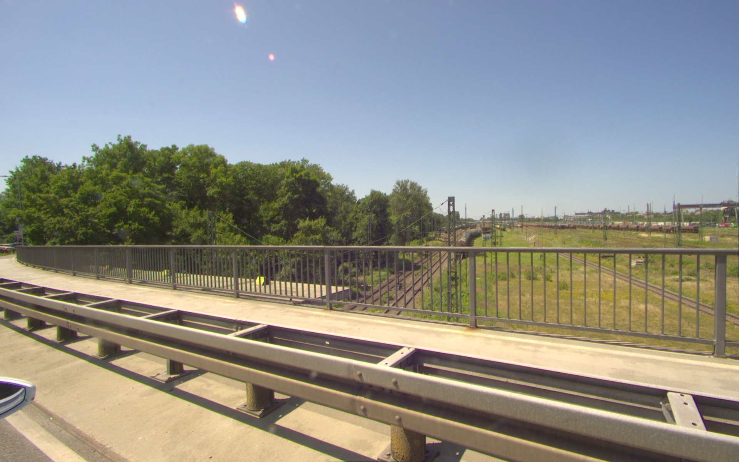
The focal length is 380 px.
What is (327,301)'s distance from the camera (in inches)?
281

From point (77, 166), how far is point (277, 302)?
55101mm

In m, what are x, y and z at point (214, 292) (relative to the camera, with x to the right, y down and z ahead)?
(-3.32, 1.12, 8.10)

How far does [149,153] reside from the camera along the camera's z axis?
6088 centimetres

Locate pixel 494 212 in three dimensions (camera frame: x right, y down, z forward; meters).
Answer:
(20.64, -4.05, 62.71)

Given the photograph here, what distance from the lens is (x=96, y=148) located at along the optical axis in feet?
196

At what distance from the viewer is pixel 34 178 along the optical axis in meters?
43.3

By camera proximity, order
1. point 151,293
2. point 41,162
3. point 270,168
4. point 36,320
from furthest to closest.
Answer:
point 270,168 → point 41,162 → point 151,293 → point 36,320

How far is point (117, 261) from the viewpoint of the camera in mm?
10595

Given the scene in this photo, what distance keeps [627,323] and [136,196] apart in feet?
188

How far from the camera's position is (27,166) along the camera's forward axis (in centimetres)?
4684

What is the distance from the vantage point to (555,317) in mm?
37448

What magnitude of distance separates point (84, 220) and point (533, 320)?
1778 inches

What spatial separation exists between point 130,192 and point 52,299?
53.5 meters

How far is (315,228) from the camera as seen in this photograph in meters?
52.0

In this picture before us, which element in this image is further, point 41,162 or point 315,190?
point 315,190

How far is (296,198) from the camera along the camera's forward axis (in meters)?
66.6

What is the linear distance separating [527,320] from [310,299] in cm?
3542

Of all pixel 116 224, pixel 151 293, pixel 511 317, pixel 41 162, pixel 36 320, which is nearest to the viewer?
pixel 36 320

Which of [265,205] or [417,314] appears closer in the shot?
[417,314]

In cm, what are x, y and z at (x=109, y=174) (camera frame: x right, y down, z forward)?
(-3221, -748, 4676)

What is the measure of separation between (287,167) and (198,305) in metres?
68.9
